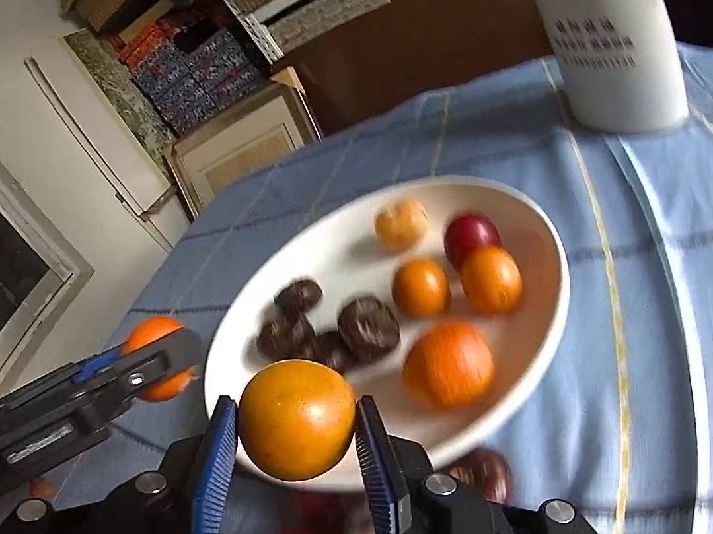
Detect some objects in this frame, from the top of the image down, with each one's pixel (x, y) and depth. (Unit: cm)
wooden picture frame: [275, 121]; 120.9 cm
white plate: [341, 251]; 35.6 cm
dark brown chestnut: [301, 295]; 31.0 cm
dark brown chestnut: [369, 327]; 23.3 cm
dark brown chestnut: [281, 336]; 28.7 cm
dark brown chestnut: [484, 470]; 15.5 cm

